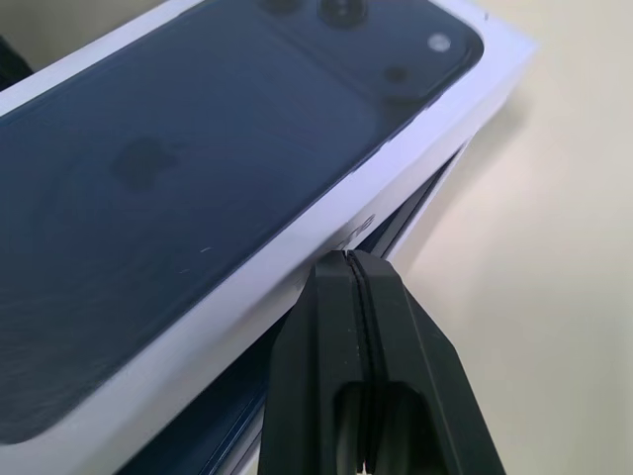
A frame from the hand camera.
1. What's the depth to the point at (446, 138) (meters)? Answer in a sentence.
From where the picture was taken, the point at (446, 138) is about 0.105 m away.
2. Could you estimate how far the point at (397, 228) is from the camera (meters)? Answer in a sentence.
The point at (397, 228) lies at roughly 0.125 m from the camera.
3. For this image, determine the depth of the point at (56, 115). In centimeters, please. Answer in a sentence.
In camera coordinates, the point at (56, 115) has a depth of 9.9 cm.
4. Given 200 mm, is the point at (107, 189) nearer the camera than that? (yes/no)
Yes
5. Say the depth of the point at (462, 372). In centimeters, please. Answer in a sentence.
From the lens, the point at (462, 372) is about 6.1 cm away.
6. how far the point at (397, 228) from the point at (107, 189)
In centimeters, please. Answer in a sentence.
The vector from the point at (397, 228) to the point at (107, 189) has a length of 8.3 cm.
